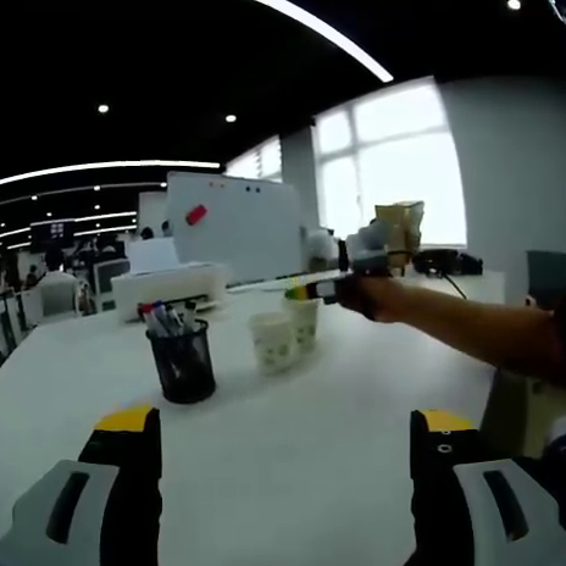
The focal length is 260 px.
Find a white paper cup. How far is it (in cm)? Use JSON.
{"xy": [272, 329], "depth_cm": 37.2}
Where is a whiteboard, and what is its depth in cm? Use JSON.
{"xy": [248, 231], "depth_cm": 141.0}
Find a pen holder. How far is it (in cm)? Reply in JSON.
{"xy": [182, 359], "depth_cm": 30.2}
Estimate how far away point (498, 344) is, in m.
0.231
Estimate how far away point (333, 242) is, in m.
2.626
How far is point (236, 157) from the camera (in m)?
4.284
